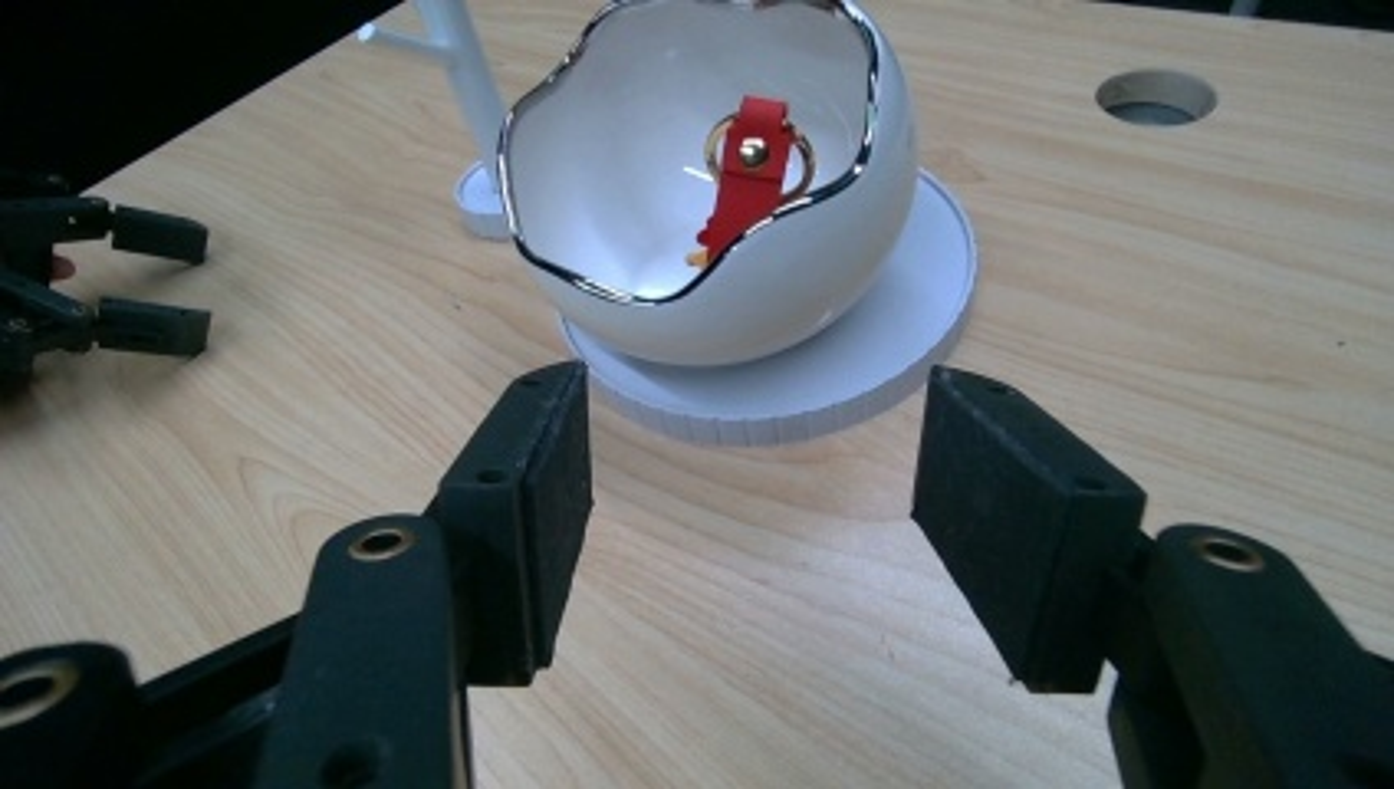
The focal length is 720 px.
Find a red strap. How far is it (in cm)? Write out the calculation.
Location: (751, 182)
Endpoints: (734, 236), (771, 100)
Apparent size = √((771 − 734)² + (236 − 100)²) = 141 px
Physical size ≈ 3.5 cm
Distance = focal length × physical size ÷ apparent size = 720 × 3.5 ÷ 141 = 17.9 cm
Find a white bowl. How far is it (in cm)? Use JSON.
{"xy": [603, 162], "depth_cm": 27.9}
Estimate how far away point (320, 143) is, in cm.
44.9
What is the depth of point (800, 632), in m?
0.205
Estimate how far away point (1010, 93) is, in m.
0.354
